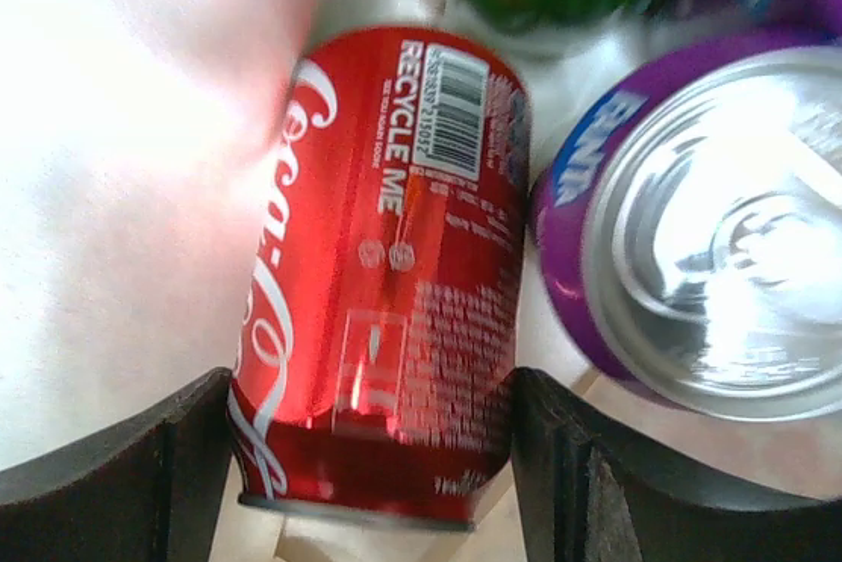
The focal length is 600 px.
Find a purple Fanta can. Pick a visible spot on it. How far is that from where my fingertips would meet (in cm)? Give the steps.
Where the fingertips would meet: pixel (376, 378), depth ~ 14.9 cm
Purple Fanta can: pixel (712, 218), depth ~ 9.2 cm
Ahead = object depth - fingertip depth = 9.2 - 14.9 = -5.7 cm
Right of the fingertips ~ 5.5 cm
Down from the fingertips ~ -3.1 cm
Straight-line distance = sqrt(ahead**2 + right**2 + down**2) = sqrt((-5.7)**2 + 5.5**2 + (-3.1)**2) = 8.5 cm
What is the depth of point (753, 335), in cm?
9.4
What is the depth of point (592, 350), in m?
0.102
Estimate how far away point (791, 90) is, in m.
0.087
